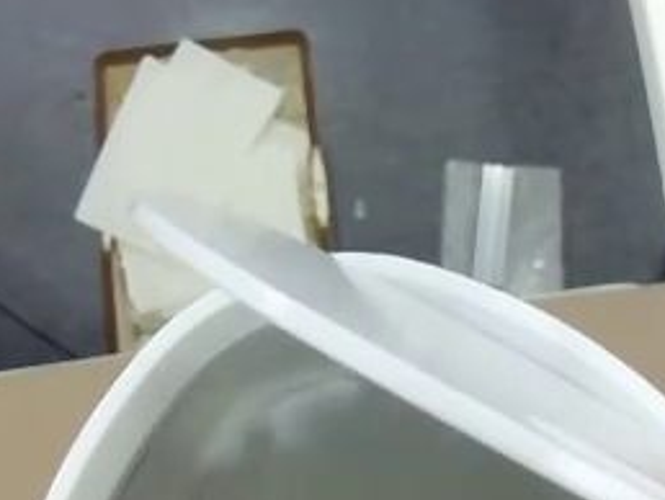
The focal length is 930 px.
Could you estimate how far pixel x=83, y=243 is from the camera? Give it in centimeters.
119.8 cm, roughly.
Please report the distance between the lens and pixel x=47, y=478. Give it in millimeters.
It's roughly 294 mm from the lens.
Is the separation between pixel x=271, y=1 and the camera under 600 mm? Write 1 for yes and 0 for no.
0
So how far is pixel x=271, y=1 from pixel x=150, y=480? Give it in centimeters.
It comes to 115.8 cm.
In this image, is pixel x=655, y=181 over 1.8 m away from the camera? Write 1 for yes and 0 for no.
0
